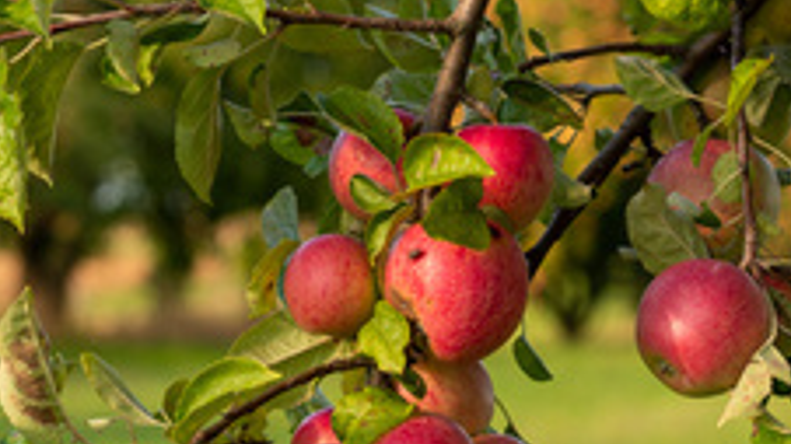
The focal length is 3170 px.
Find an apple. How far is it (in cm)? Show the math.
Position in the image: (456, 291)
Opposite edges: (386, 260), (523, 316)
Span in pixels = √((523 − 386)² + (316 − 260)²) = 148 px
Real span ≈ 6.8 cm
Depth = focal length × real span ÷ span in pixels = 3170 × 6.8 ÷ 148 = 145.6 cm
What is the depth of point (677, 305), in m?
1.521
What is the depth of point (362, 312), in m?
1.496
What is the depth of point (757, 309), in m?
1.519
